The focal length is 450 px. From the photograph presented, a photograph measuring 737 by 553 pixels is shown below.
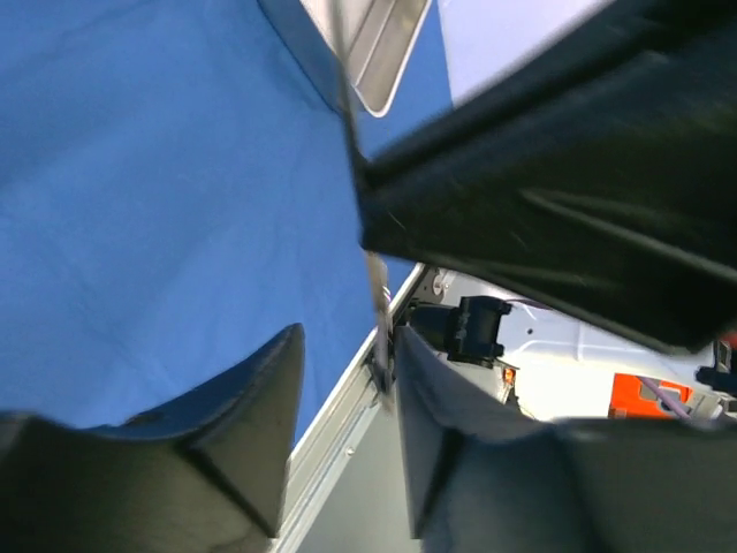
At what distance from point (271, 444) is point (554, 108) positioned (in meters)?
0.089

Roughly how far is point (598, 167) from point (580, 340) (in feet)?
1.273

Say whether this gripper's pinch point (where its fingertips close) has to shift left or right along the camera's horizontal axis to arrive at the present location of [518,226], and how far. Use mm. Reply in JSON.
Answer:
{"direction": "right", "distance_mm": 37}

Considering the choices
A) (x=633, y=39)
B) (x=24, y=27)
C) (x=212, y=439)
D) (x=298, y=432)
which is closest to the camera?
(x=212, y=439)

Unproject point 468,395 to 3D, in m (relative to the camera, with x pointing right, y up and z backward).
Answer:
(0.020, -0.022, -0.087)

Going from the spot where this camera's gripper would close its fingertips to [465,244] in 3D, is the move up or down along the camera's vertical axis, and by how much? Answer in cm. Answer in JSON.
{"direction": "up", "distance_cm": 2.5}

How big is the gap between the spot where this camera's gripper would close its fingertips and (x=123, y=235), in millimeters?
187

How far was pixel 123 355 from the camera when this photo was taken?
274 mm

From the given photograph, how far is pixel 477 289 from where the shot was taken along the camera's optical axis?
2.514 feet

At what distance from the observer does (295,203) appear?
390mm

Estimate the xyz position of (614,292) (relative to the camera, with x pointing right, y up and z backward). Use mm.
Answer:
(55, -2, -100)

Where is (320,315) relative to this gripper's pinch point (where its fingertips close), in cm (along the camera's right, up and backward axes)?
(-3.9, -1.5, -28.8)

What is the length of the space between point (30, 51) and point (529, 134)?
0.251 metres

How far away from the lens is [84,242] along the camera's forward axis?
9.79 inches

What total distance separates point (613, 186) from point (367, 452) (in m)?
0.521

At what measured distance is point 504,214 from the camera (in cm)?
9.2

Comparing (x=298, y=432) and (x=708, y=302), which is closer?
(x=708, y=302)

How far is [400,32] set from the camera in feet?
1.471

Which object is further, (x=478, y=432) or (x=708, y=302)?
(x=708, y=302)

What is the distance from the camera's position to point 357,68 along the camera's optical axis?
0.417 m

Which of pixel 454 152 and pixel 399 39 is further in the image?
pixel 399 39

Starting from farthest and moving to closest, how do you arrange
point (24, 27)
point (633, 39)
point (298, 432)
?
1. point (298, 432)
2. point (24, 27)
3. point (633, 39)

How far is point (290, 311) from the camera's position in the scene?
39.9 cm

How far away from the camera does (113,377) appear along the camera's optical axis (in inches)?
10.64

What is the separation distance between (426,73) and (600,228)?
540 millimetres

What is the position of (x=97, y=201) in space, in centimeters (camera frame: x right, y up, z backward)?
(-15.1, 4.5, -25.2)

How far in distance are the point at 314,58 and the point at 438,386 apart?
340mm
